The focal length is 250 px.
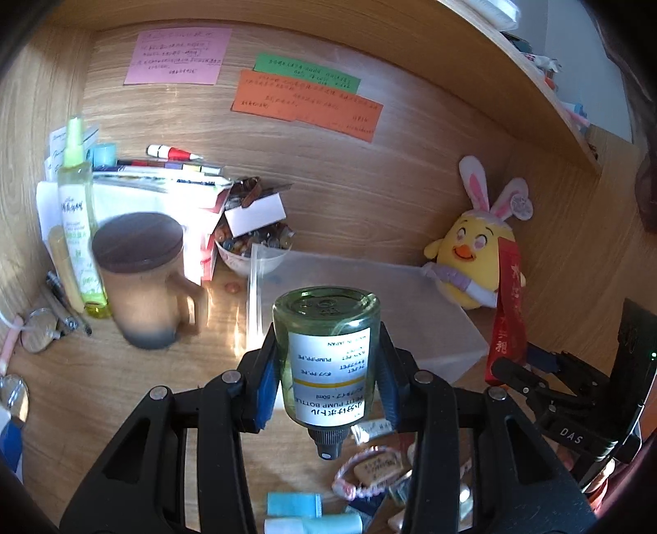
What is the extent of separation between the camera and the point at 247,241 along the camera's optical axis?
0.305m

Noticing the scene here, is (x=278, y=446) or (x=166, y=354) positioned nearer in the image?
(x=278, y=446)

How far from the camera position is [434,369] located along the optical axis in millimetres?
213

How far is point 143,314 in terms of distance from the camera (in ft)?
0.555

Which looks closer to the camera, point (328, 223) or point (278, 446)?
point (278, 446)

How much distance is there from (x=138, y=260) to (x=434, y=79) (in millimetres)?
424

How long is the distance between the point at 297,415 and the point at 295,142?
1.097ft

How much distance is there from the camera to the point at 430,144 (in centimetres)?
36.6

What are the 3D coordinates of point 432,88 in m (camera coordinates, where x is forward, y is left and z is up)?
(0.306, -0.165, 0.284)

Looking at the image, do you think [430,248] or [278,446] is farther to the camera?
[430,248]

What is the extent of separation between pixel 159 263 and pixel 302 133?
10.18 inches

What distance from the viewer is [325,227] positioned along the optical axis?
415 millimetres

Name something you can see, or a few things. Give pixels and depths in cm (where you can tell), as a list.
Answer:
- lidded brown mug (139, 271): 14.9 cm
- clear plastic box (417, 308)
- packet (507, 312): 16.6 cm
- small green pump bottle (326, 324): 8.1 cm
- yellow-green spray bottle (78, 213)
- bracelet (361, 468)

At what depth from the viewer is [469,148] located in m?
0.380

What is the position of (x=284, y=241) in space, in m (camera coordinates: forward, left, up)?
(0.335, 0.060, 0.034)

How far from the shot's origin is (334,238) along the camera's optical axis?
0.431 m

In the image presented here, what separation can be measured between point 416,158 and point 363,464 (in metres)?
0.425

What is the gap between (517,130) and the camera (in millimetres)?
327
